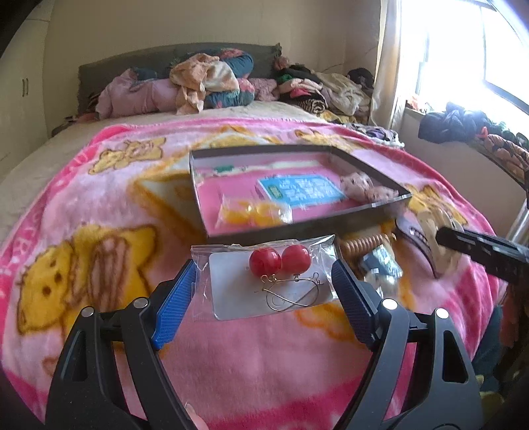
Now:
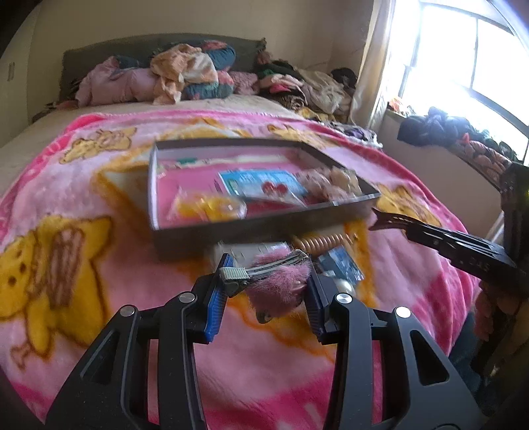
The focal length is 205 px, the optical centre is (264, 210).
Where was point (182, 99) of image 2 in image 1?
[205, 108]
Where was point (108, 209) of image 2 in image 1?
[150, 218]
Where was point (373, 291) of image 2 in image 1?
[410, 287]
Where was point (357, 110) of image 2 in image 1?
[377, 111]
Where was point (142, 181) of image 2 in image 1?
[183, 190]
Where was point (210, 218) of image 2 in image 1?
[259, 224]
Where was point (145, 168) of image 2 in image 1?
[183, 177]
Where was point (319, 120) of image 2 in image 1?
[341, 122]
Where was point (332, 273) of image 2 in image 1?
[377, 270]
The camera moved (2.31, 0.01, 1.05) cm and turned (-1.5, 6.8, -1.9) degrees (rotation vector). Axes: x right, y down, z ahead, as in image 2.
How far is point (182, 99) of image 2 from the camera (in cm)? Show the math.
In image 1: (205, 108)
Lens distortion: too large to triangulate
Depth ≈ 96.5 cm
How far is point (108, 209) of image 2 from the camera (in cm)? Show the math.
In image 1: (150, 218)
Lens distortion: too large to triangulate
Depth ≈ 19.3 cm
